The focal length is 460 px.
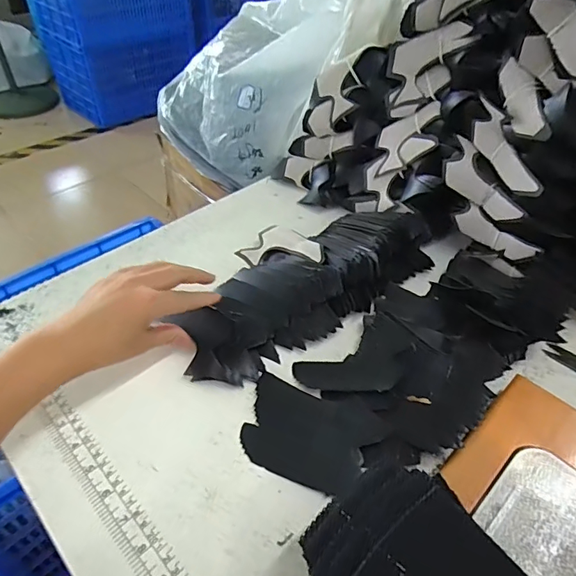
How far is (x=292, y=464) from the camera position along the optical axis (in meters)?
0.358

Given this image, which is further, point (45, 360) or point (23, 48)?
point (23, 48)

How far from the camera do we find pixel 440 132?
489mm

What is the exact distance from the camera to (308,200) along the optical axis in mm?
596

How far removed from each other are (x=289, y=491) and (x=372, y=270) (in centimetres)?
22.4

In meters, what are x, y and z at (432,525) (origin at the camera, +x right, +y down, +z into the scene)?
(0.076, 0.125, 0.243)

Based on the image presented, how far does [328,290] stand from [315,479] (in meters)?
0.173

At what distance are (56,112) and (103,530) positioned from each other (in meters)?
2.564

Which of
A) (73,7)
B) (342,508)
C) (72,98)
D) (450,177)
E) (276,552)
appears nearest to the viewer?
(342,508)

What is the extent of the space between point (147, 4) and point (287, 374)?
89.30 inches

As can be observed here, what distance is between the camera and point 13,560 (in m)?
0.785

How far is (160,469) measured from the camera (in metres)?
0.356

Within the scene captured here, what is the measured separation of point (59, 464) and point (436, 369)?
311 mm

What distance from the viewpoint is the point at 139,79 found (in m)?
2.306

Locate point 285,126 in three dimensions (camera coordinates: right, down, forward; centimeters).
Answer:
(-0.5, -25.4, 72.4)

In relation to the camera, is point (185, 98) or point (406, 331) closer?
point (406, 331)

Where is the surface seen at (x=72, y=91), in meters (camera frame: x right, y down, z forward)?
(-1.043, -0.950, 2.225)

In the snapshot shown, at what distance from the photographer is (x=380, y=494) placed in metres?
0.273

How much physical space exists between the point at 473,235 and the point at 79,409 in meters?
0.423

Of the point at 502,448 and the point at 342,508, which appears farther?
the point at 502,448

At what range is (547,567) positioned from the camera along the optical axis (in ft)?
0.946

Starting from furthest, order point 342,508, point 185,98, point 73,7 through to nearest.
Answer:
point 73,7
point 185,98
point 342,508

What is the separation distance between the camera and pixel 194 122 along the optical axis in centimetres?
80.7
